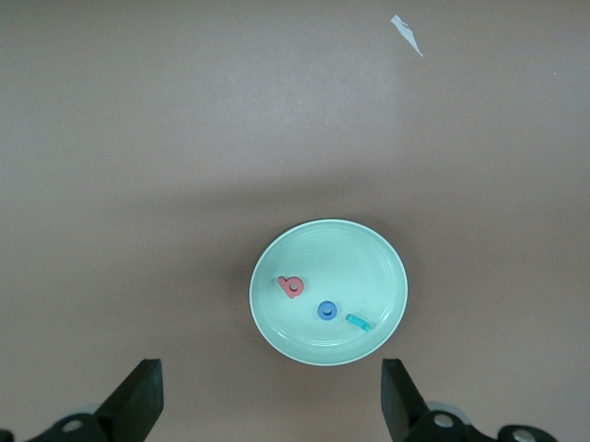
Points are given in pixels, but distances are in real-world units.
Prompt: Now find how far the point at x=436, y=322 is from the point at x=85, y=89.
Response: About 52.5 cm apart.

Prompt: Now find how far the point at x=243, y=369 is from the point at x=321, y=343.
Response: About 11.6 cm apart.

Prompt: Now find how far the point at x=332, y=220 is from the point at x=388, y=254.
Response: About 8.4 cm apart.

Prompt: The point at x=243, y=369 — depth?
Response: The camera is 50.8 cm from the point at x=243, y=369.

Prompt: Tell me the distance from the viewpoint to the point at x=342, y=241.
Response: The camera is 46.6 cm from the point at x=342, y=241.

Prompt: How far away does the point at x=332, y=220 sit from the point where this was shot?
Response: 44.4 cm or so.

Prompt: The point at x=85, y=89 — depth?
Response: Around 42.3 cm.

